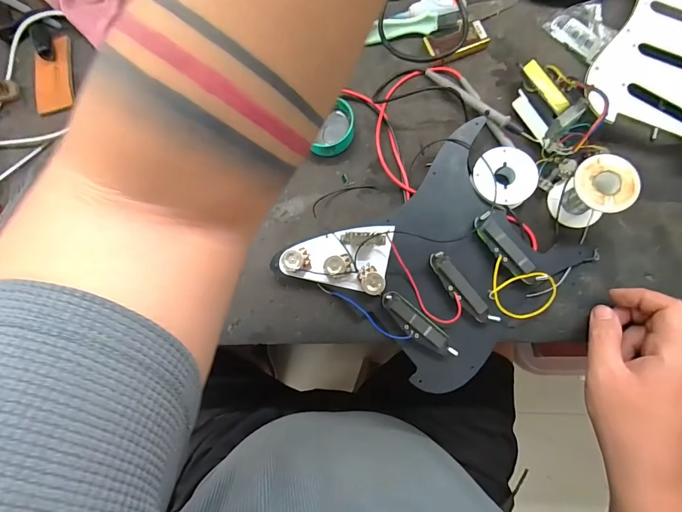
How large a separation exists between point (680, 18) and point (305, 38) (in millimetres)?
487

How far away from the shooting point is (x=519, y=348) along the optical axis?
70.9 cm

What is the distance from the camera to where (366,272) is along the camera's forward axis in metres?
0.36

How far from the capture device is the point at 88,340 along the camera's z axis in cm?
11.4

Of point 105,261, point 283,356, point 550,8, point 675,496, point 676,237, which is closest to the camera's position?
point 105,261

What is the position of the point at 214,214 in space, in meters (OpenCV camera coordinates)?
(-0.055, -0.018, 0.155)

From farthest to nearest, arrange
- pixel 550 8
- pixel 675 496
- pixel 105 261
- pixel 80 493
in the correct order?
1. pixel 550 8
2. pixel 675 496
3. pixel 105 261
4. pixel 80 493

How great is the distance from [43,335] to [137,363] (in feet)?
0.09

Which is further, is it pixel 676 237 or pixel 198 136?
pixel 676 237

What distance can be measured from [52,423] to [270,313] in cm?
28.1

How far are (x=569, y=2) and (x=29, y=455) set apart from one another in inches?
22.96

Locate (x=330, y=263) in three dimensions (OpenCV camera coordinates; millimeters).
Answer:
(-10, 7, 357)

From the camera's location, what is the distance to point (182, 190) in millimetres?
146

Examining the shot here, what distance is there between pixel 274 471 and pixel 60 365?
0.25 meters

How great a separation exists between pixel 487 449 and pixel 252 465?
1.069ft

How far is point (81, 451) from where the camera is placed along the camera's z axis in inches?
4.09

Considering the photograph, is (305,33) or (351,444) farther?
(351,444)

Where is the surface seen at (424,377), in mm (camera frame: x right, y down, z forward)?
(82, 120, 353)

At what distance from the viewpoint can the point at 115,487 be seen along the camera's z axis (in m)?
0.11

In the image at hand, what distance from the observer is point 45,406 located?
0.10 m

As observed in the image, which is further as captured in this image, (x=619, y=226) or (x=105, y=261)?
(x=619, y=226)

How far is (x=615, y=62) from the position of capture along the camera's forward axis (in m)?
0.37

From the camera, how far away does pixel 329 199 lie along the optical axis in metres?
0.40
